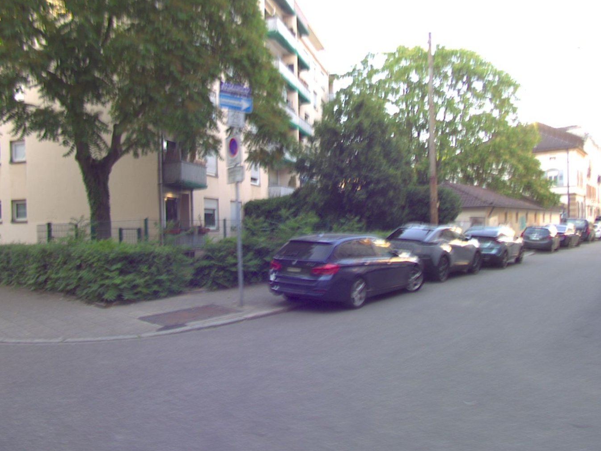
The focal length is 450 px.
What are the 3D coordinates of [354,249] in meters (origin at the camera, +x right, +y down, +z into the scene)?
(1.05, 0.47, 8.78)

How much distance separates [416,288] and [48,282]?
8.95 metres

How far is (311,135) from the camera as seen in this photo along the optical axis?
18.3 meters

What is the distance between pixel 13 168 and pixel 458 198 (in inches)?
835

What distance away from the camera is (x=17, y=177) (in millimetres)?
20741

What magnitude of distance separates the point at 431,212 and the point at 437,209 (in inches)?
10.9

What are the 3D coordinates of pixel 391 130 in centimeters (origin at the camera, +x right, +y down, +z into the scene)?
(396, -403, 1974)

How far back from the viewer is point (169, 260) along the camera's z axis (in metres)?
9.98

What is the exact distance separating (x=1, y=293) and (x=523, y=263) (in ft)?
54.2

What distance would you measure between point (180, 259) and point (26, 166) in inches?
543

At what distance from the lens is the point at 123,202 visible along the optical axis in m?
19.0

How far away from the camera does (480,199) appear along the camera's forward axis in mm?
26746

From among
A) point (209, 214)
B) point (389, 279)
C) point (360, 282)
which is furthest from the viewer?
point (209, 214)

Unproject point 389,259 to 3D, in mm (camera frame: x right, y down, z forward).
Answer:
(1931, 711, 9735)

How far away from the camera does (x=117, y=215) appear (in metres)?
19.0

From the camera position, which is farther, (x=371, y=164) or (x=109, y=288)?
(x=371, y=164)

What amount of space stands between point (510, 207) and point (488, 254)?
16.5m

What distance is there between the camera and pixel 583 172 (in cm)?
5575

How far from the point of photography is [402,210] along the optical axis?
21.4 m

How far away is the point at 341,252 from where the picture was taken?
852 centimetres

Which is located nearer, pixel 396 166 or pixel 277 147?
pixel 277 147

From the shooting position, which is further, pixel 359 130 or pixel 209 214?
pixel 209 214

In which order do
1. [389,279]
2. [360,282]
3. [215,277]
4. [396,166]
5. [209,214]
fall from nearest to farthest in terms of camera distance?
[360,282] < [389,279] < [215,277] < [396,166] < [209,214]
